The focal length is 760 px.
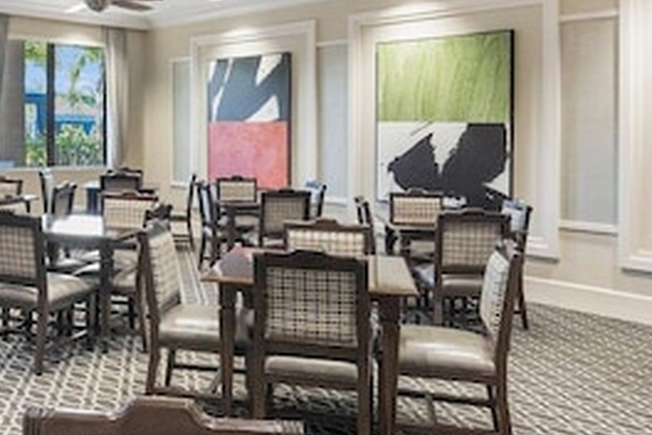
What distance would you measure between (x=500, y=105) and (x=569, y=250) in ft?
4.58

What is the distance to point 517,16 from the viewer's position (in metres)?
7.33

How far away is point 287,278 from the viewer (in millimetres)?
3398

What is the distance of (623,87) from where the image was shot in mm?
6679

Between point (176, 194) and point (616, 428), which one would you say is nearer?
point (616, 428)

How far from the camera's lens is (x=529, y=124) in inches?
290

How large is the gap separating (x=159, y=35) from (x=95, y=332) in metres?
6.75

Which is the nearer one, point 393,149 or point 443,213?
point 443,213

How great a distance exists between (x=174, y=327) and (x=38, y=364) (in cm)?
111

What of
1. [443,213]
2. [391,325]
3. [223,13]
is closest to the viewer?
[391,325]

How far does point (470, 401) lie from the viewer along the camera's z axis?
3.75 m

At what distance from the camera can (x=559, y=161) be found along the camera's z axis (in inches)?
282

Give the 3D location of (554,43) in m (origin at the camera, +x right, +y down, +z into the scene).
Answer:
(1.93, -1.56, 7.07)

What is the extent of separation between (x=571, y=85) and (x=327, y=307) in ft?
14.6

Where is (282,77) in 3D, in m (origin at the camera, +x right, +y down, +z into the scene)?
(-0.54, -1.71, 9.23)

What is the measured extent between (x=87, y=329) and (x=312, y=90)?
189 inches

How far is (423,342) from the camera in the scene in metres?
3.77

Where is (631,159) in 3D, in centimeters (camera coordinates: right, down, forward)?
(234, -52, 671)

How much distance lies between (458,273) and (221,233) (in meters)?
2.82

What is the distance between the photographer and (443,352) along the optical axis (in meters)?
3.72

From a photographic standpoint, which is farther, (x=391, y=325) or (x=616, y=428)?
(x=616, y=428)

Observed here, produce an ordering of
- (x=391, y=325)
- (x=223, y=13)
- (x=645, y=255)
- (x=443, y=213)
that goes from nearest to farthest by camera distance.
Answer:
(x=391, y=325) < (x=443, y=213) < (x=645, y=255) < (x=223, y=13)

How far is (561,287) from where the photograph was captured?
23.9 feet
